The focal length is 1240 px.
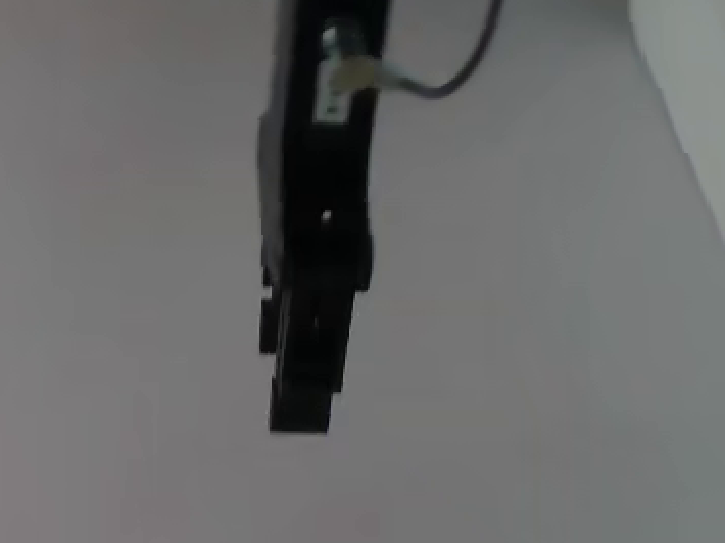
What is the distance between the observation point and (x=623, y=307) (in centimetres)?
58.4

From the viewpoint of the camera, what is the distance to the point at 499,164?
0.626 m

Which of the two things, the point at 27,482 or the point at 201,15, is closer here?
the point at 27,482

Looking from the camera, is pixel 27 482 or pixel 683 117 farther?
pixel 683 117

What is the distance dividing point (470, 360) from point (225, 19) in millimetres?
235

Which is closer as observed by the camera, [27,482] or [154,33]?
[27,482]

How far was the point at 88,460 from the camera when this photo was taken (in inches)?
20.51

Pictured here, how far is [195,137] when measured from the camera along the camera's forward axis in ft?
2.042

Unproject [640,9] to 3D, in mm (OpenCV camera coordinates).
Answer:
(143, -137, 668)

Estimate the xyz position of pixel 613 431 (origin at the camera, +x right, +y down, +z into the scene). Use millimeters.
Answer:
(106, 68, 548)

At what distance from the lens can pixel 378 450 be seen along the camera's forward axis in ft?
1.765

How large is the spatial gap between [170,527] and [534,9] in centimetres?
34.4

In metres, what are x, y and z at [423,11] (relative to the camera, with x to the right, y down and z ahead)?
(0.033, -0.141, 0.677)

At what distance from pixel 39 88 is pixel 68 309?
0.142 metres

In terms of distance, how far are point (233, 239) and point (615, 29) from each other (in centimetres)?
23.7

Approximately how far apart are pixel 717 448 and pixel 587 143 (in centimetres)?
16.8

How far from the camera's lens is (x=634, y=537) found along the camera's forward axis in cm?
52.1

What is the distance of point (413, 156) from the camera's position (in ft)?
2.055

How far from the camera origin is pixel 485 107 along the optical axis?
0.644 meters

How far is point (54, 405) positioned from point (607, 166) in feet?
0.957

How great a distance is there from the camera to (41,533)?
50.1 centimetres
